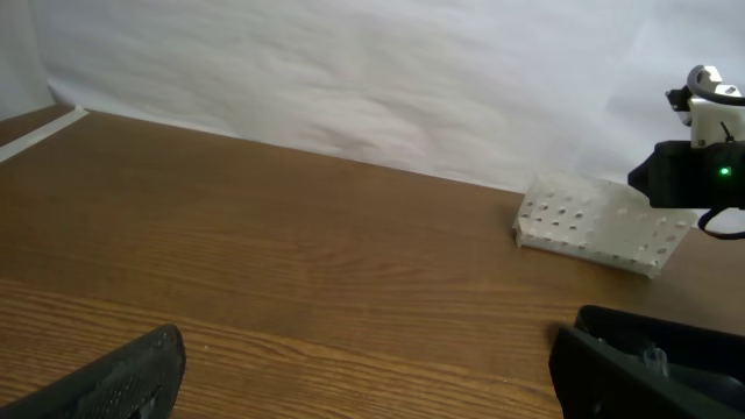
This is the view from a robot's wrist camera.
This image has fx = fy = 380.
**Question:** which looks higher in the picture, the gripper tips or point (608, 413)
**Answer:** the gripper tips

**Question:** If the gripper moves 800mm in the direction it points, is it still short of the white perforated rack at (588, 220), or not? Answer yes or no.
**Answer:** no

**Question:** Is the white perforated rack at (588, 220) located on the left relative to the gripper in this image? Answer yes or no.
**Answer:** no

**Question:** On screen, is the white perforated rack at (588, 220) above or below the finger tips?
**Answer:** above

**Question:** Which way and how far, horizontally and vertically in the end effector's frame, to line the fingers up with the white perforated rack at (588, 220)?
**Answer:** right 249mm / down 140mm

